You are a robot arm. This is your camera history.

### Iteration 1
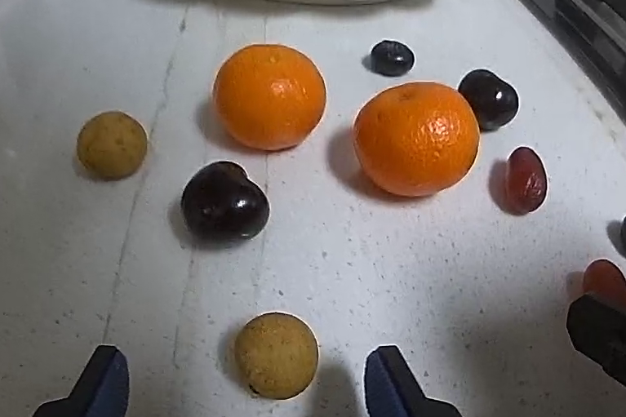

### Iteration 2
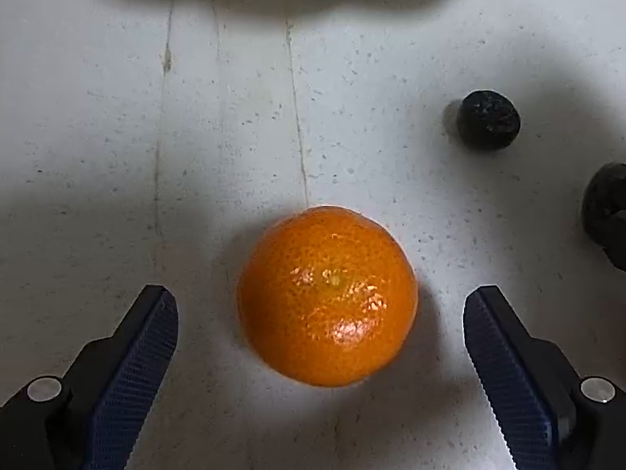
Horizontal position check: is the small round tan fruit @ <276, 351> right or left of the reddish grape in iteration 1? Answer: Left.
